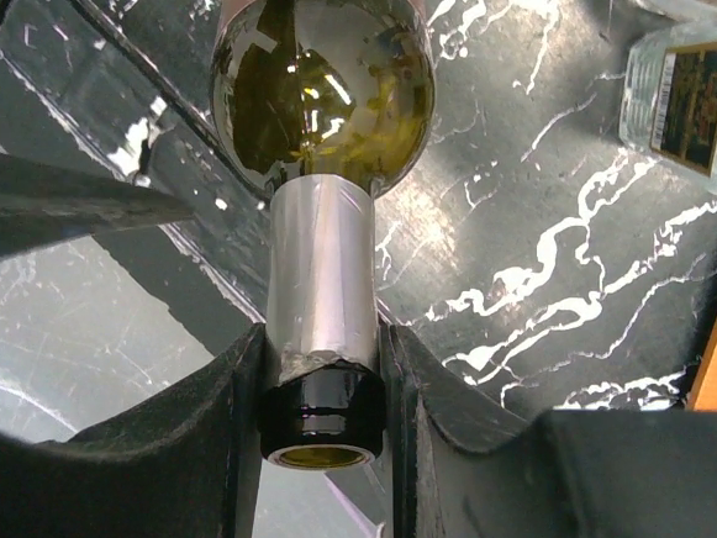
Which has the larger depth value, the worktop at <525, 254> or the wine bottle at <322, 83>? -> the worktop
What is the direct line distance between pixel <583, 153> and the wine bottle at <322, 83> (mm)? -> about 222 mm
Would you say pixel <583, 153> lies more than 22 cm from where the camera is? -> yes
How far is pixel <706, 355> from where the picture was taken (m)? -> about 0.320 m
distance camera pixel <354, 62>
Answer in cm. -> about 14.5 cm
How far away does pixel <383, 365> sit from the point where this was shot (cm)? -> about 12.8 cm
